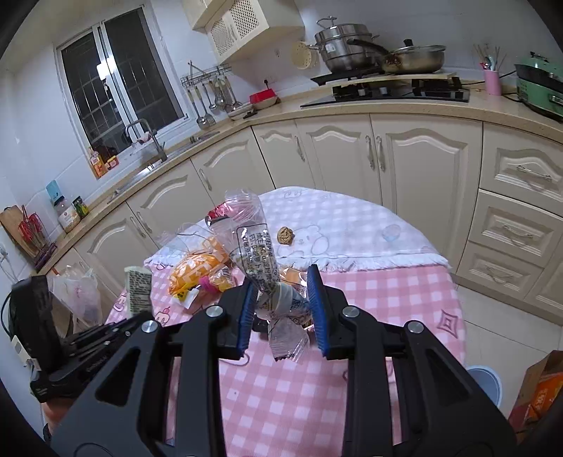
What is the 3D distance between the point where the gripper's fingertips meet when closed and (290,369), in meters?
0.118

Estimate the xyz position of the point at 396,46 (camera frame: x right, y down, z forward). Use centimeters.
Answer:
(59.7, -89.9, 76.1)

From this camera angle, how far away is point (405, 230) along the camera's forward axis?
0.861ft

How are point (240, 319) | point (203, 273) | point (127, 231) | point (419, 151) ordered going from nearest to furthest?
point (240, 319) < point (203, 273) < point (419, 151) < point (127, 231)

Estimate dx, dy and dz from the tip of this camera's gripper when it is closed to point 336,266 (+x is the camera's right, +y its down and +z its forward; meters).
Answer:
(0.065, 0.025, 0.128)

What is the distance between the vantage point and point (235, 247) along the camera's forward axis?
113 millimetres

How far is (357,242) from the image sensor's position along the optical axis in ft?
0.914

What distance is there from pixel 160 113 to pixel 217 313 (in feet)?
6.265

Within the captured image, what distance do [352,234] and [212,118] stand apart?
1.724 m

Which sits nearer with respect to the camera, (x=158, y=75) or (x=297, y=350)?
(x=297, y=350)

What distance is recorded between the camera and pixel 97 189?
47.12 inches

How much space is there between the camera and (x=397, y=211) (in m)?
0.835

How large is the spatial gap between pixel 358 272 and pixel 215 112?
181.8 cm

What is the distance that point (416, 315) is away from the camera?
16.9 cm

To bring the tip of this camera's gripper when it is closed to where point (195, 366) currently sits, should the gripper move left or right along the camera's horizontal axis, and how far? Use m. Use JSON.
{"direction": "left", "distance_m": 0.027}

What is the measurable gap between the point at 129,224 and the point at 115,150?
2.737 feet

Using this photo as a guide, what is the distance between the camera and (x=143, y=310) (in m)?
0.186

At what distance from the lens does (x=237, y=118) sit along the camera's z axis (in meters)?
1.619

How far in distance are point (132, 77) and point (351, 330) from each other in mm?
2031

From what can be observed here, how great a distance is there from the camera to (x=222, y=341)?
0.211ft

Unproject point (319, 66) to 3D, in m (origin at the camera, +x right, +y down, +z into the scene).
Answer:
(0.251, -1.048, 1.236)

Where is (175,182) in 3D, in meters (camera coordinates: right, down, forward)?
(-0.591, -0.186, 1.082)

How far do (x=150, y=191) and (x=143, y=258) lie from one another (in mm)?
392

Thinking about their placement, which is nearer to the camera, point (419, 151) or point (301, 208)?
point (301, 208)

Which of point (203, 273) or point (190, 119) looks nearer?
point (203, 273)

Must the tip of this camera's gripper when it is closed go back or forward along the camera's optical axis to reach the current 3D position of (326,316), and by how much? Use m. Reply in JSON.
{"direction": "back", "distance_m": 0.058}

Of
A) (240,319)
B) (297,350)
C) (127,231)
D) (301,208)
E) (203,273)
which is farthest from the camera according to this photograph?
(127,231)
